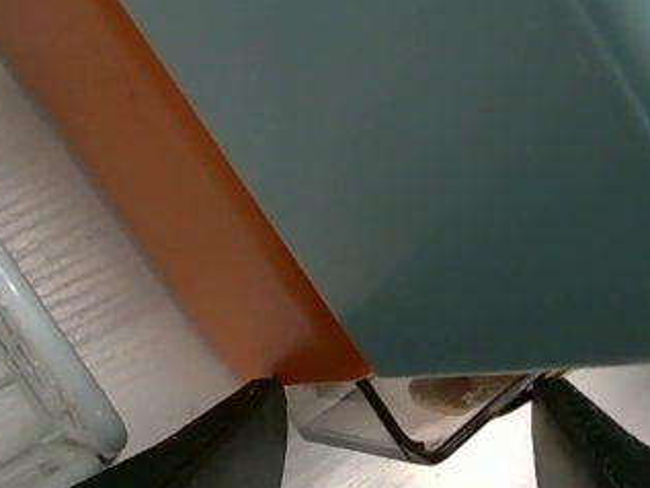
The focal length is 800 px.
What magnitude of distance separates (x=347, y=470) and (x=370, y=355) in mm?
87

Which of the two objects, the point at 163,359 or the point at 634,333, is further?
the point at 163,359

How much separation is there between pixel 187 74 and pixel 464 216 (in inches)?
1.73

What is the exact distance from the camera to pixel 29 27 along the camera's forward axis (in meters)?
0.146

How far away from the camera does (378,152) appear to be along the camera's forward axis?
0.071 metres

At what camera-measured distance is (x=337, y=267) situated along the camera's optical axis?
0.306 feet

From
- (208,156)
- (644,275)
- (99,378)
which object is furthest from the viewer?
(99,378)

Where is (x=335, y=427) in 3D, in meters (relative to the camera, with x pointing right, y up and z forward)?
(0.002, -0.039, 0.171)

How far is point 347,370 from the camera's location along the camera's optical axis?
4.57 inches

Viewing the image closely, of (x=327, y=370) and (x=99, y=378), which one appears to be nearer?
(x=327, y=370)

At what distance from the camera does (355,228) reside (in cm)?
8.3

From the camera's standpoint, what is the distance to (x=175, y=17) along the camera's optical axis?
90mm

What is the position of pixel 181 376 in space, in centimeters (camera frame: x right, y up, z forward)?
(-3.0, -2.8, 17.4)

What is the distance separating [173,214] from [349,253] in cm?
6.2

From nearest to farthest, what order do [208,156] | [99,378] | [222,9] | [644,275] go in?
1. [644,275]
2. [222,9]
3. [208,156]
4. [99,378]

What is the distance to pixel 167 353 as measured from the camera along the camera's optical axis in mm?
174

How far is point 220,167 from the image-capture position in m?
0.110

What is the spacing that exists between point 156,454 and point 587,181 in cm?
7.5

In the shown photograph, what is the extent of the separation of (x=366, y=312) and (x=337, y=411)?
3.16 inches

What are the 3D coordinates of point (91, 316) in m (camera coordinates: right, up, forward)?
(-0.047, -0.015, 0.171)

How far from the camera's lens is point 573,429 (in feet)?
0.345
